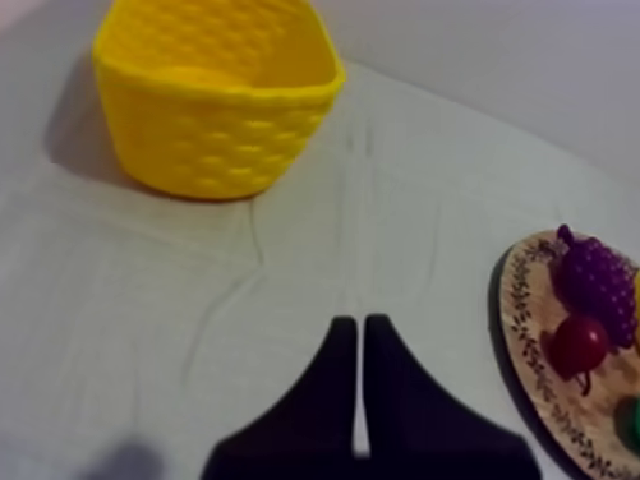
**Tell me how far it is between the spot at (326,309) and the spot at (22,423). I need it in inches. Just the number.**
9.0

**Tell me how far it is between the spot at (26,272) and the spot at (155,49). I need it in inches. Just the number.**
11.0

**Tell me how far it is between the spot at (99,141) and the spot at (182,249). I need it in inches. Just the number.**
5.7

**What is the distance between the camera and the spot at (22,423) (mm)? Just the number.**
233

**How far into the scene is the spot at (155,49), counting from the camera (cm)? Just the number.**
47.2

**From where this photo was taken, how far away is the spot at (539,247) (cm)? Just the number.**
48.2

